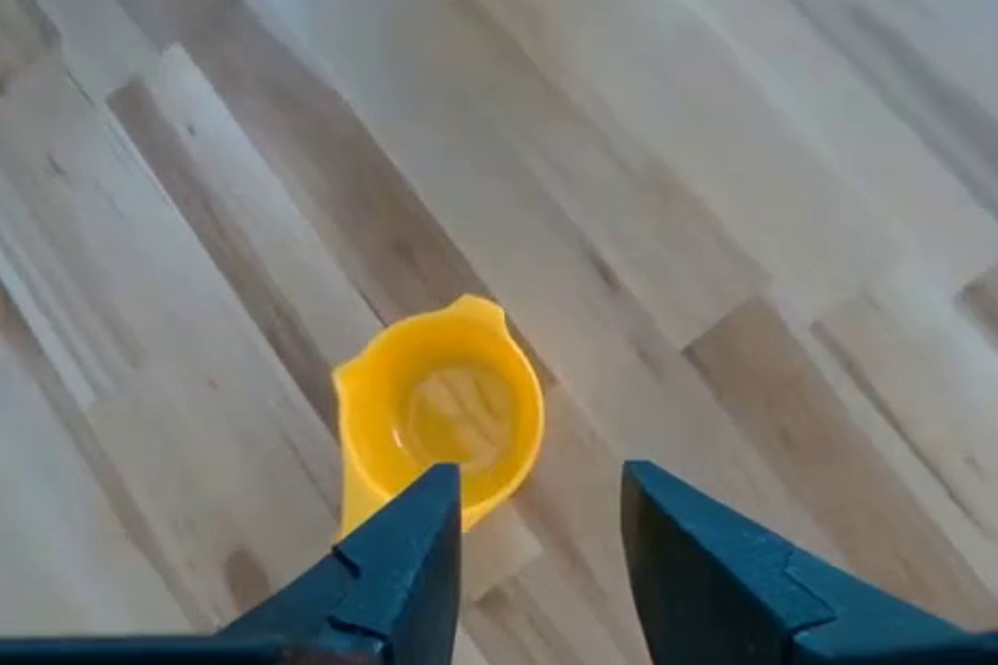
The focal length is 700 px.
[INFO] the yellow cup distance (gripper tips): 173 millimeters
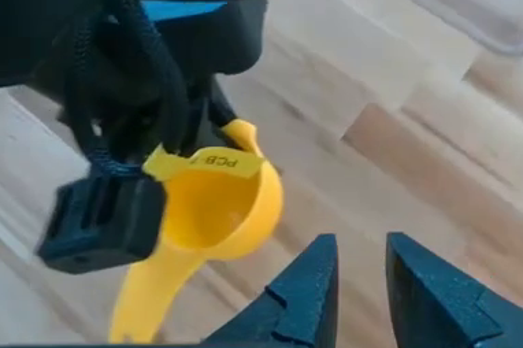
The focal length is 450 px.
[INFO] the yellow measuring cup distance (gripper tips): 150 millimeters
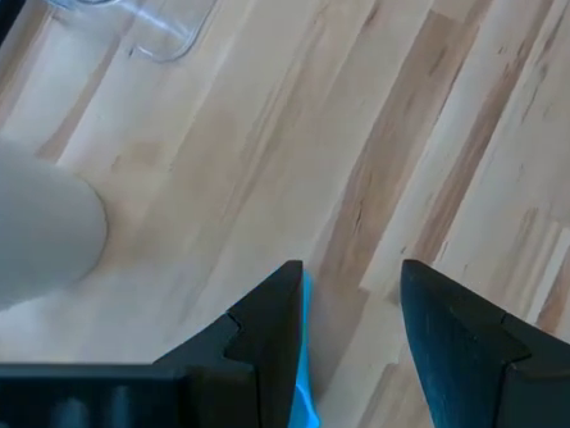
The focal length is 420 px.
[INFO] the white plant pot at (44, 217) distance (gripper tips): 219 millimeters
